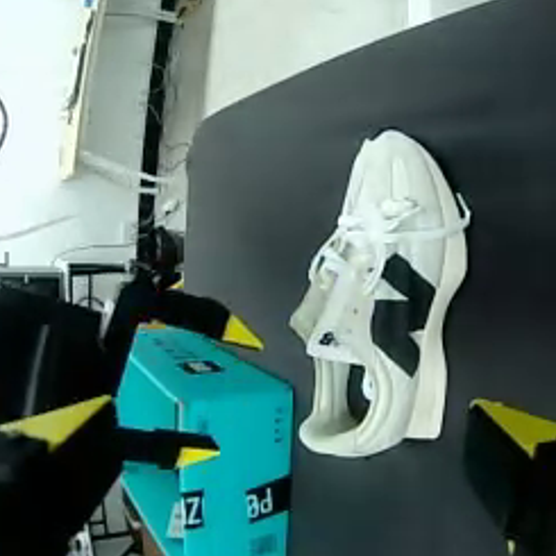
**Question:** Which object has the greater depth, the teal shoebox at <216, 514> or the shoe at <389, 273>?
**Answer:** The teal shoebox is farther.

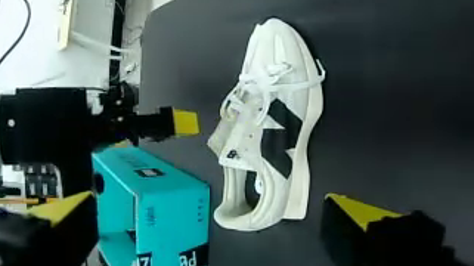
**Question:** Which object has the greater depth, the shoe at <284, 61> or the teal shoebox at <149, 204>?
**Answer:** The teal shoebox is farther.

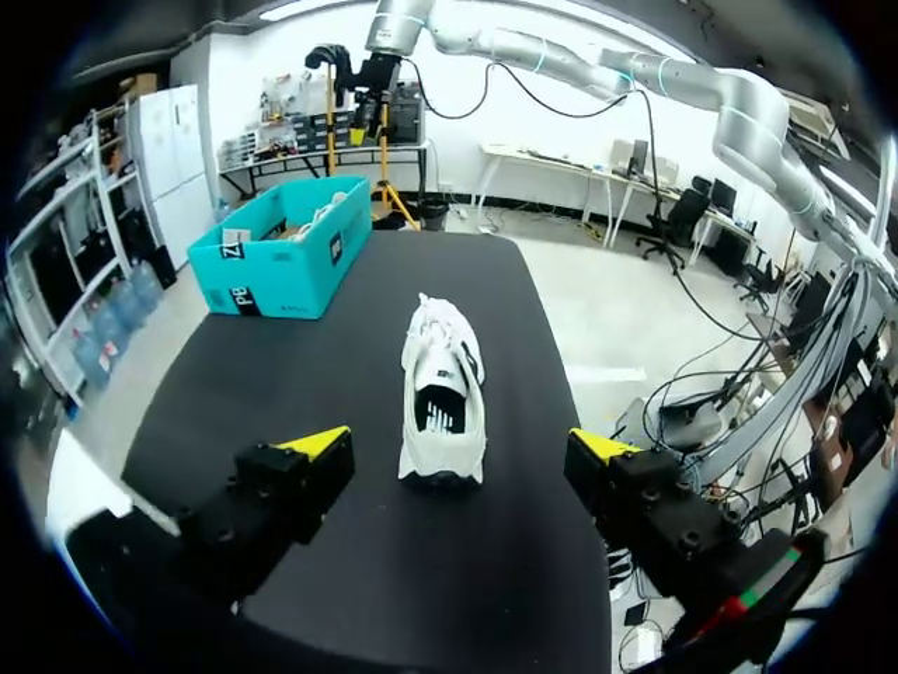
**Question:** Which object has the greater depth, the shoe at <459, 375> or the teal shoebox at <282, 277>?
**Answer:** The teal shoebox is farther.

